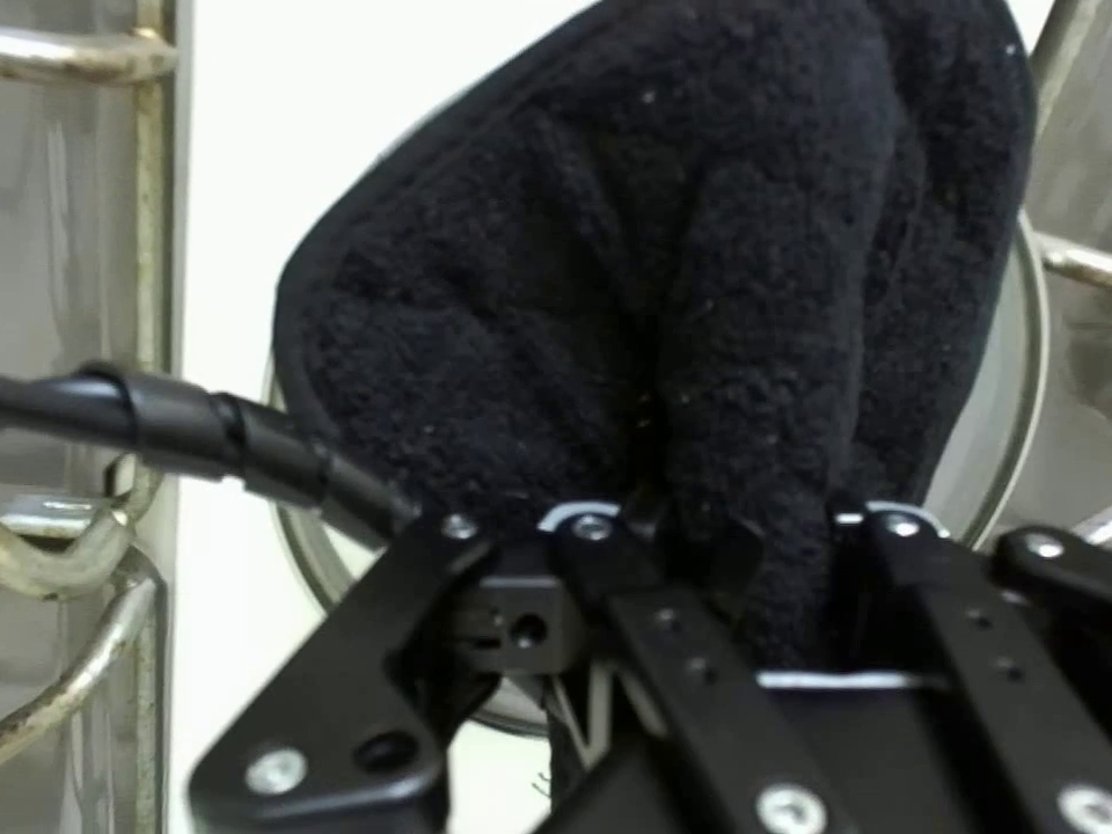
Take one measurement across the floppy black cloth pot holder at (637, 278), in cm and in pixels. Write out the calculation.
Physical size ≈ 10.5 cm
Opposite edges: (436, 114), (975, 379)
Size in pixels = √((975 - 436)² + (379 - 114)²) = 601 px
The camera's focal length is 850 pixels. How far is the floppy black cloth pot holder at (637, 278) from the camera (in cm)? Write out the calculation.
Distance = focal length × physical size / size in pixels = 850 × 10.5 / 601 = 14.9 cm
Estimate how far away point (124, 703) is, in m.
0.221
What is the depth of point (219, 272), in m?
0.174
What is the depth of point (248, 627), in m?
0.215
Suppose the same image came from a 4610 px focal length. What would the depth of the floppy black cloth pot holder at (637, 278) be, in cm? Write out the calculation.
Distance = focal length × physical size / size in pixels = 4610 × 10.5 / 601 = 80.5 cm
